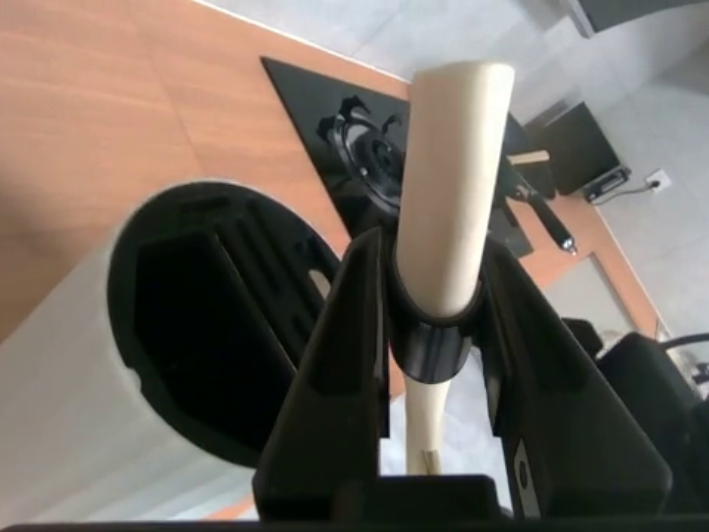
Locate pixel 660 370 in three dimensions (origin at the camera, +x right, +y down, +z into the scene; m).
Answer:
(0.129, 0.044, 0.188)

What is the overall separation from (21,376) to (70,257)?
167 mm

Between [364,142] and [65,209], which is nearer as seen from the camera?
[65,209]

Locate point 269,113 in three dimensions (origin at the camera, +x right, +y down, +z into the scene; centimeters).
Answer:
(-11.0, -20.3, 64.3)

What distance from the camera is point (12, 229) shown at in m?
0.340

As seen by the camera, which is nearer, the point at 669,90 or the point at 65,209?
the point at 65,209

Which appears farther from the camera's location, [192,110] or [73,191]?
[192,110]

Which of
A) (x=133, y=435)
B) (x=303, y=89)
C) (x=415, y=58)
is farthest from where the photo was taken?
(x=415, y=58)

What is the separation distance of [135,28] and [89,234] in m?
0.269

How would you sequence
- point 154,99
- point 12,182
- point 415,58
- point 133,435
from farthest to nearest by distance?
point 415,58 → point 154,99 → point 12,182 → point 133,435

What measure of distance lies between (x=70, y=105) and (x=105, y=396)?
1.116 ft

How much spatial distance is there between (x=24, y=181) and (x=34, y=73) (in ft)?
0.361

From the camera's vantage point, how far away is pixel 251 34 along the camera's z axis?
2.308 feet

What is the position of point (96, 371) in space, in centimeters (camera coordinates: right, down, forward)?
(-9.1, 3.7, 17.5)

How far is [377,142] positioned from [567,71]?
3.293ft

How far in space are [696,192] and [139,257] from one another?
2.198 m

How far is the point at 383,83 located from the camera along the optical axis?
1.008 metres

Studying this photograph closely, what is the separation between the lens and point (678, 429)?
0.168m

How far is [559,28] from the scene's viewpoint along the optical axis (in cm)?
119.7

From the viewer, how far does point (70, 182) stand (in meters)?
0.388

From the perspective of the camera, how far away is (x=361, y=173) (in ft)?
2.436

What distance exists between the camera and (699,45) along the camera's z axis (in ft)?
5.571

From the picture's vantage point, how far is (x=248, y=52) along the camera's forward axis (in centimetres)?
67.3
